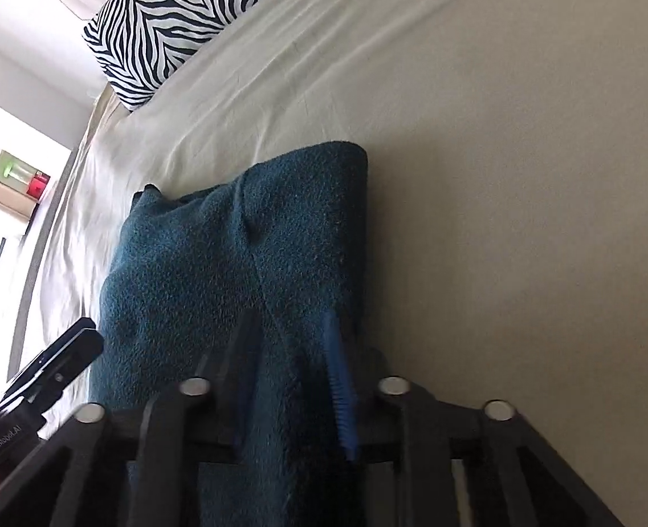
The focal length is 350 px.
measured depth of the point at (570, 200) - 13.4 centimetres.
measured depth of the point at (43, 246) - 149.2 centimetres.
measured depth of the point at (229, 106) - 37.3 centimetres.
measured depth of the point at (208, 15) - 55.8 centimetres.
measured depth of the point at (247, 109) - 34.1 centimetres.
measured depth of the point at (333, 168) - 18.8 centimetres.
